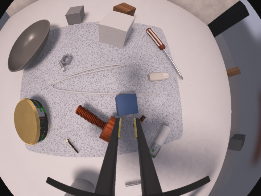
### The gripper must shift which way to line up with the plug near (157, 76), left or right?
right

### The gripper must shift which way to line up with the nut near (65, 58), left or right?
left

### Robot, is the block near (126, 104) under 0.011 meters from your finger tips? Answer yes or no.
no

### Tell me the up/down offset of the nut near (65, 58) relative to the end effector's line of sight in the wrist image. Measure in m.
0.084 meters up

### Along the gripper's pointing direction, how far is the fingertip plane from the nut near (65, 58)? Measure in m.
0.068 meters

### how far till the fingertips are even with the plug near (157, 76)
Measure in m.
0.072 meters

